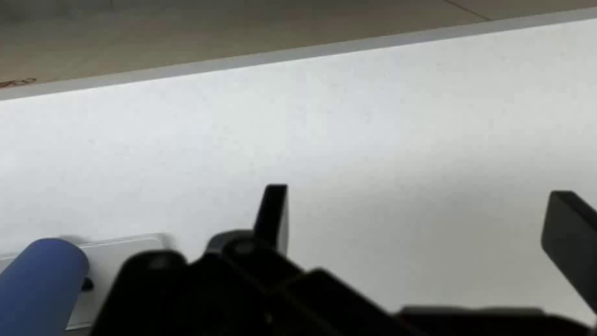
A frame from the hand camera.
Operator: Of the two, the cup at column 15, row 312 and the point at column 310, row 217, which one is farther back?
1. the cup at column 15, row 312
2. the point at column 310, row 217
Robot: 2
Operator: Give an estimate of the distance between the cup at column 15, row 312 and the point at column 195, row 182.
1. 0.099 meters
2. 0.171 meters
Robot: 2
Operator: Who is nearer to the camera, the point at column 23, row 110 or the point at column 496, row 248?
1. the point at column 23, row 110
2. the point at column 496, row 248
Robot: 1
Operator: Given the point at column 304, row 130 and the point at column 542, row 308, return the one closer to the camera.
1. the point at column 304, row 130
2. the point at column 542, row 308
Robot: 1
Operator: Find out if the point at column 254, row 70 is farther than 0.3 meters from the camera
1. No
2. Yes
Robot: 2
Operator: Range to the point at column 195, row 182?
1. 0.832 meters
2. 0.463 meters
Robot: 2
